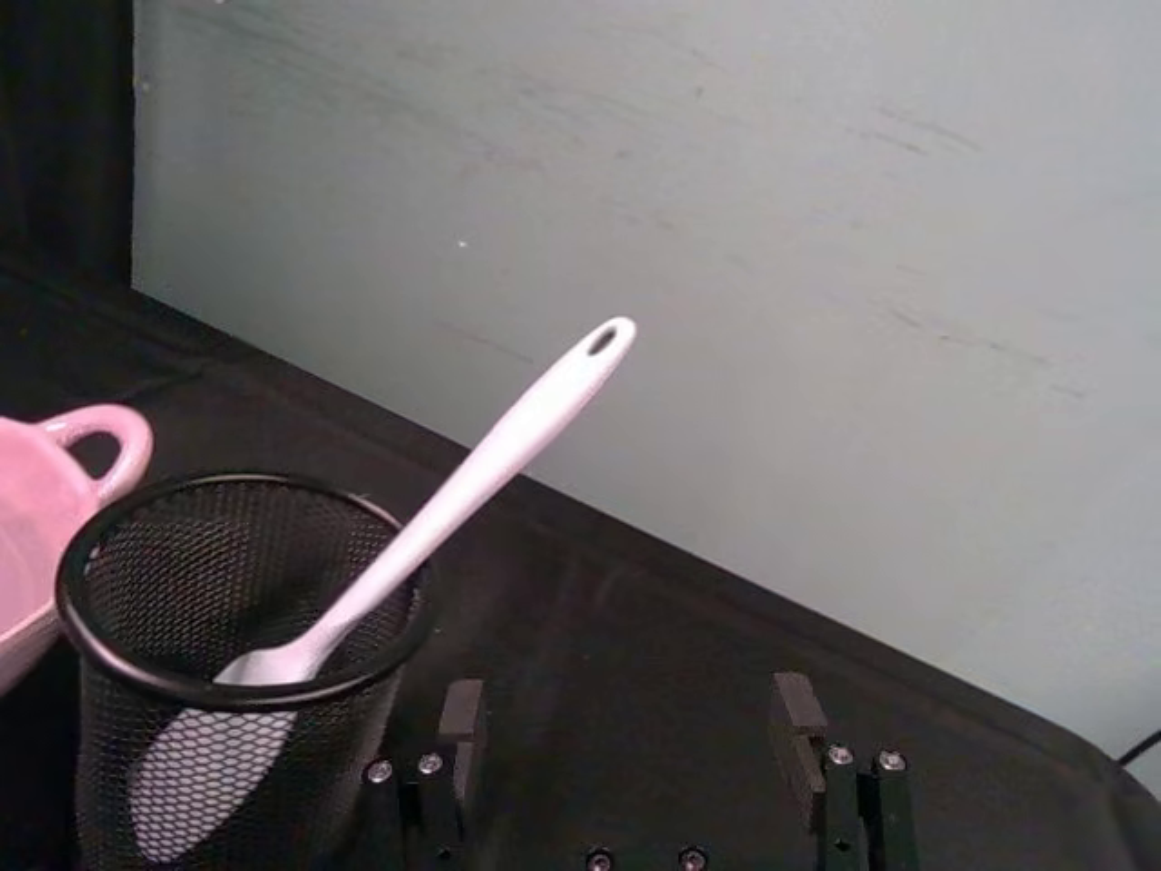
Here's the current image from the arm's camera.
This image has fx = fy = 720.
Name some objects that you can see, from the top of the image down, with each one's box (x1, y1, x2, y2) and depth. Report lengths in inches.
- white spatula: [131, 318, 637, 862], 6.6 in
- black mesh cup: [58, 474, 432, 871], 8.3 in

